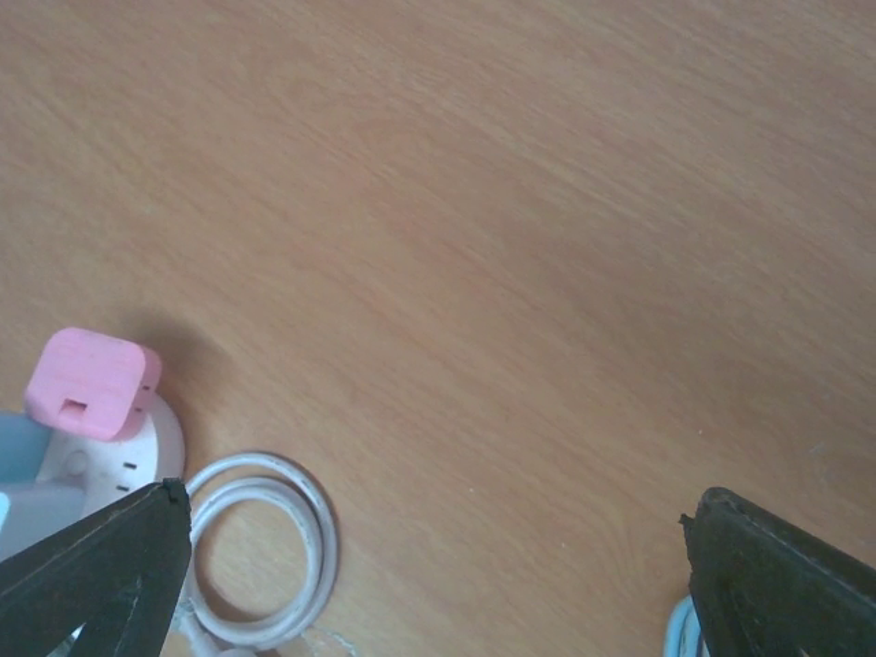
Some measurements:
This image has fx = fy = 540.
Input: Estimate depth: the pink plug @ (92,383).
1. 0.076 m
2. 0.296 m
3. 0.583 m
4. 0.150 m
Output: 2.
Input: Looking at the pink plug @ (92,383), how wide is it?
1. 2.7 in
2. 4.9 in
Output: 1.
